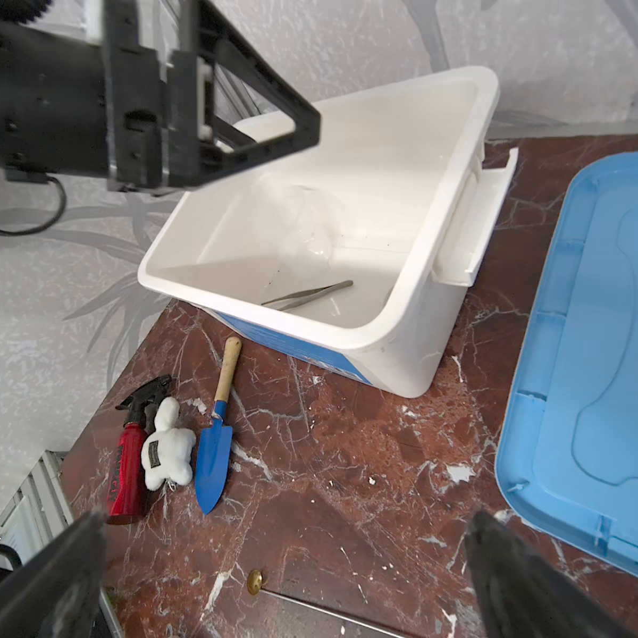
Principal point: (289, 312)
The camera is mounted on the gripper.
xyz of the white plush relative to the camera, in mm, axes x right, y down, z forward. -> (-134, 140, 456)
